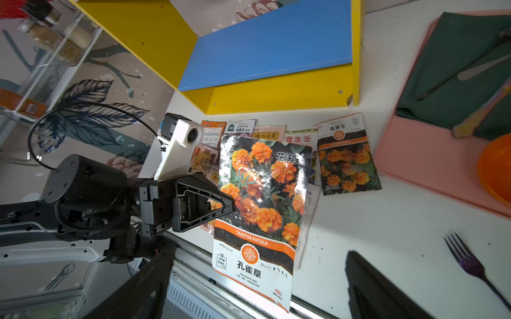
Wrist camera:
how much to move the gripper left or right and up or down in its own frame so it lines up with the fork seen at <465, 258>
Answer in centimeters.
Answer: right: 32.2 cm, down: 16.6 cm
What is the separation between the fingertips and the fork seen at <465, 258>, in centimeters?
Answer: approx 38.2 cm
